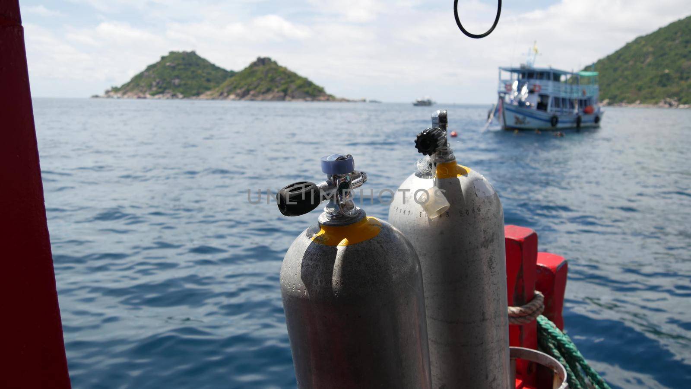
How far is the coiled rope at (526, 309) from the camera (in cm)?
248.4
